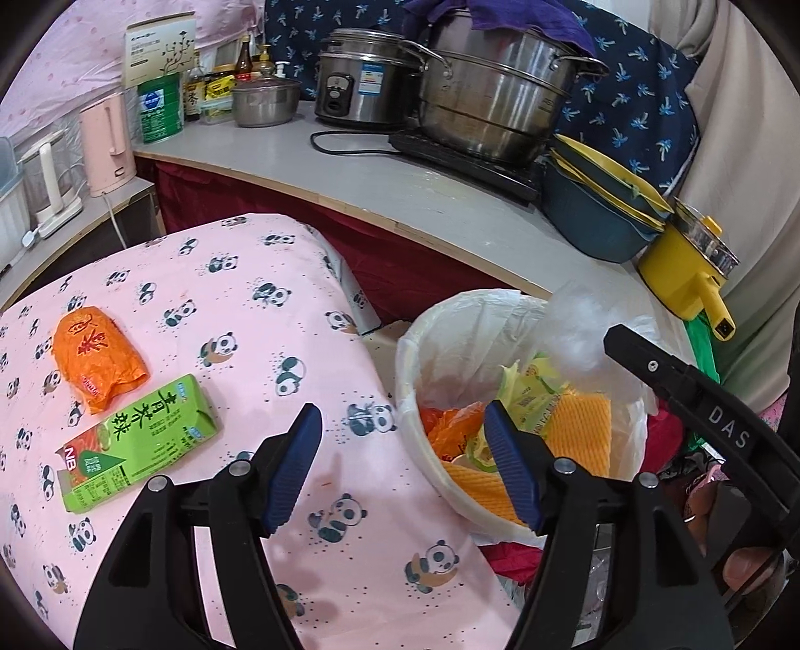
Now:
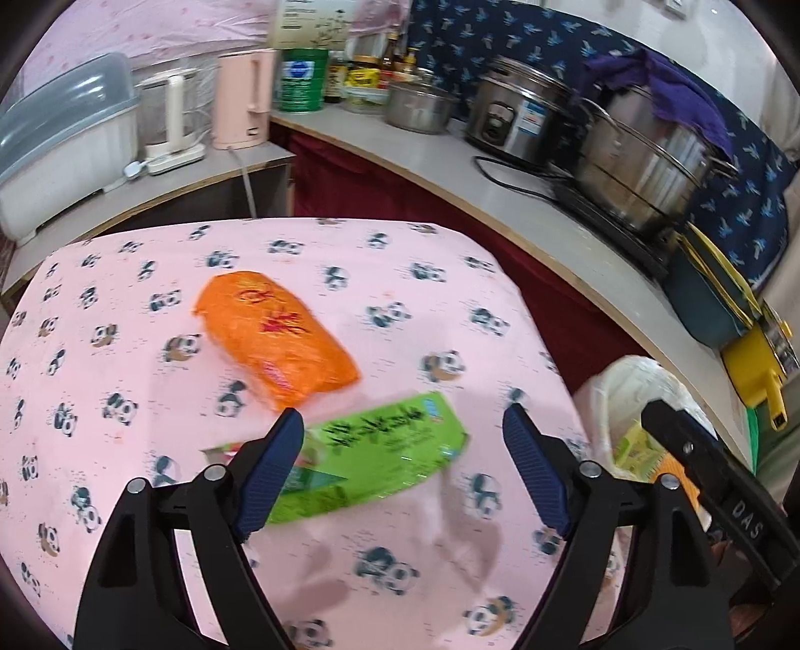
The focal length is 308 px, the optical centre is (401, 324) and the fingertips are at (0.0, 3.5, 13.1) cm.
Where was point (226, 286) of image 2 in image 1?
[64, 324]
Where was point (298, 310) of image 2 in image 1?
[105, 330]
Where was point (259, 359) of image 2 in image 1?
[78, 376]
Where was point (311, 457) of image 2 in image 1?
[105, 444]
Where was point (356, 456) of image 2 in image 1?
[130, 440]
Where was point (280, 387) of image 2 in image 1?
[92, 394]
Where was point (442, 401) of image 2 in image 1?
[192, 383]
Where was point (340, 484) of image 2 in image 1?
[122, 465]
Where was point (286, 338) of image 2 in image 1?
[92, 355]
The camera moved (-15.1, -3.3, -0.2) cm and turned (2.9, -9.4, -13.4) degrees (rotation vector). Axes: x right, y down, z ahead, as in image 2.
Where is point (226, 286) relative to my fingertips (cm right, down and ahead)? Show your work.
In image 1: (64, 324)
Lens distortion: too large to triangulate
Estimated depth ~ 21.4 cm
Right of the camera ~ -13.8 cm
Down from the camera ~ -3.0 cm
Offset = (right, down, depth) - fingertips = (-13.8, -3.0, 21.4) - (0.0, 3.5, 13.1) = (-13.8, -6.5, 8.3) cm
Between the fingers? no
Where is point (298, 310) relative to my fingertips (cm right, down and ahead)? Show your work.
In image 1: (105, 330)
Lens distortion: too large to triangulate
Estimated depth ~ 22.4 cm
Right of the camera ~ -7.7 cm
Down from the camera ~ -1.0 cm
Offset = (right, down, depth) - fingertips = (-7.7, -1.0, 22.4) - (0.0, 3.5, 13.1) = (-7.7, -4.5, 9.3) cm
Between the fingers? no
